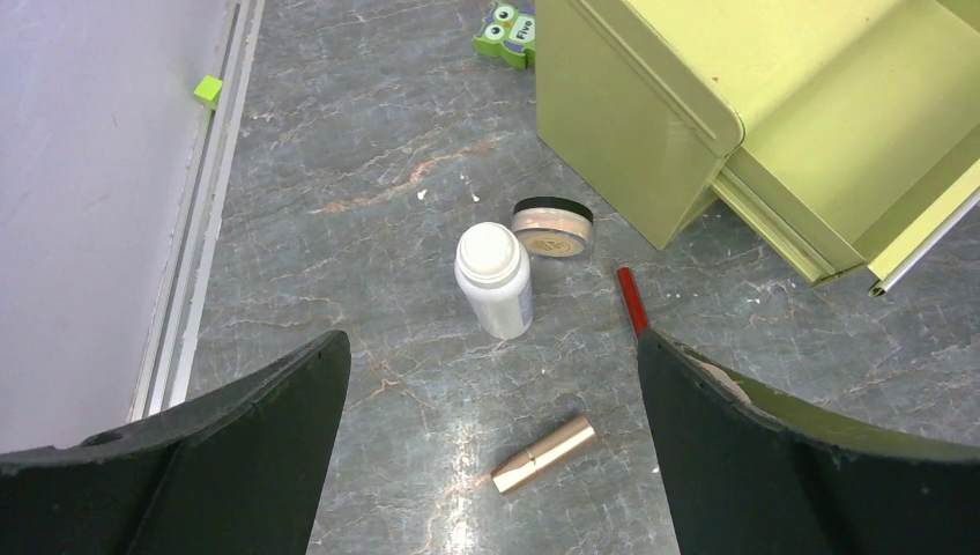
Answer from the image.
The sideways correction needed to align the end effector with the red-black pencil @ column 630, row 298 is 105 mm right.
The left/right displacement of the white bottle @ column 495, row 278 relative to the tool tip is 1 mm right.
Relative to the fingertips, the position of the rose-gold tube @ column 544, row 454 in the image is lower.
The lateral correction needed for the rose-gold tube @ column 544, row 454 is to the right.
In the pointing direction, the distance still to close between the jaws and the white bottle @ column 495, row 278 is 86 mm.
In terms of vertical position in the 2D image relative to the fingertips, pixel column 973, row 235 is further up.
